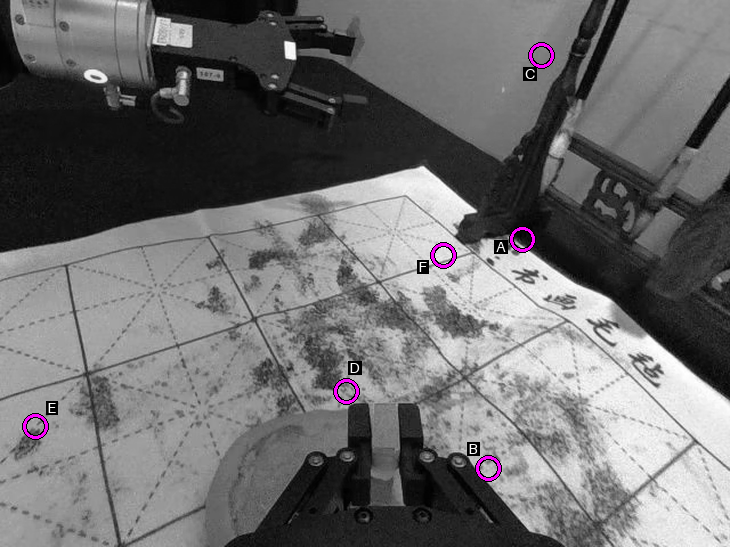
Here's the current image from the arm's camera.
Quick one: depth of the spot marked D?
approx. 26.3 centimeters
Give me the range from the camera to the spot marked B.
approx. 23.3 centimeters
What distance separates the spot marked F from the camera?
approx. 37.7 centimeters
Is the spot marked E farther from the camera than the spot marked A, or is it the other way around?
the spot marked A
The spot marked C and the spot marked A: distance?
approx. 21.0 centimeters
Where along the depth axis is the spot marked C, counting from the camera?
approx. 46.5 centimeters
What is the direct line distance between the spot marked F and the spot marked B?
approx. 18.6 centimeters
